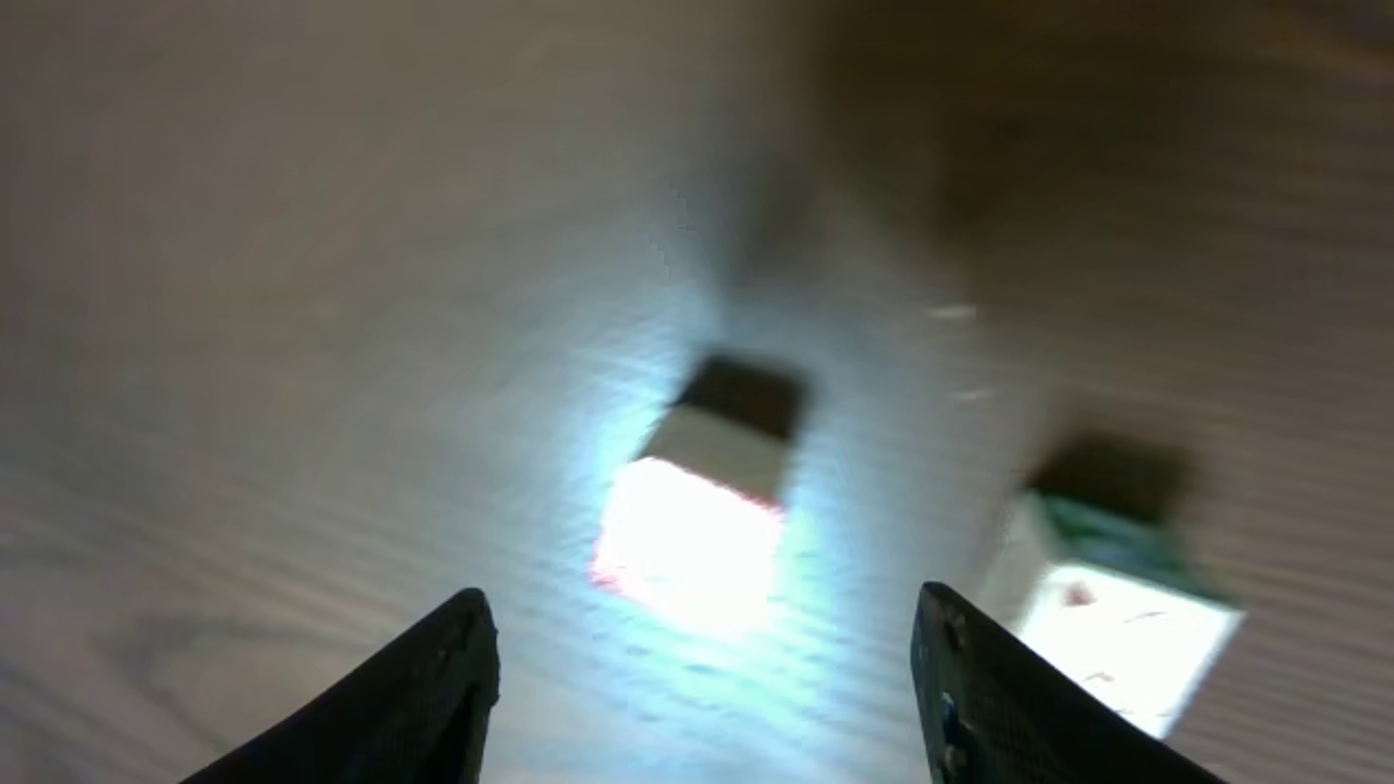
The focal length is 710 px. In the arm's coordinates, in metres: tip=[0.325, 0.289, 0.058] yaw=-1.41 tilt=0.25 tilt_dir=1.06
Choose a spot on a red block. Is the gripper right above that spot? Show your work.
Red block: at (708, 499)
Where the gripper would land: (731, 525)
Error right in the image ≈ -0.004 m
Error up in the image ≈ 0.005 m
Image right, in the arm's axes = (cos(yaw), sin(yaw)) = (cos(-1.41), sin(-1.41)) = (0.160, -0.987)
Image up, in the arm's axes = (-sin(yaw), cos(yaw)) = (0.987, 0.160)
Move = error right × image right + error up × image up = -0.004 × (0.160, -0.987) + 0.005 × (0.987, 0.160) = (0.004, 0.005) m
New position = tip + move = (0.325, 0.289) + (0.004, 0.005) = (0.329, 0.294) m
Length of the move = √(0.004² + 0.005²) = 0.006 m
Lined up (within 0.02 m)? 0.006 < 0.02, so yes
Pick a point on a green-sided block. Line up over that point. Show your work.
Green-sided block: at (1111, 593)
Where the gripper would land: (731, 525)
Error right in the image ≈ 0.066 m
Error up in the image ≈ -0.007 m
Image right, in the arm's axes = (cos(yaw), sin(yaw)) = (cos(-1.41), sin(-1.41)) = (0.160, -0.987)
Image up, in the arm's axes = (-sin(yaw), cos(yaw)) = (0.987, 0.160)
Move = error right × image right + error up × image up = 0.066 × (0.160, -0.987) + (-0.007) × (0.987, 0.160) = (0.004, -0.066) m
New position = tip + move = (0.325, 0.289) + (0.004, -0.066) = (0.329, 0.223) m
Length of the move = √(0.004² + (-0.066)²) = 0.066 m
Lined up already (within 0.02 m)? 0.066 ≥ 0.02, so no
